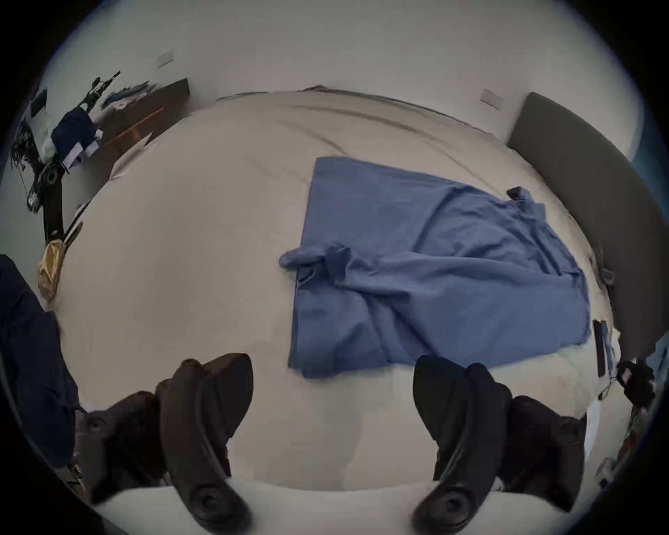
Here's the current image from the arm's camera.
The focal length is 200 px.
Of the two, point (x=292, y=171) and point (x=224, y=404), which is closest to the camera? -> point (x=224, y=404)
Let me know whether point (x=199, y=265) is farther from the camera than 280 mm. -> no
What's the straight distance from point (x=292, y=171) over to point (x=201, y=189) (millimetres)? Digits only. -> 166
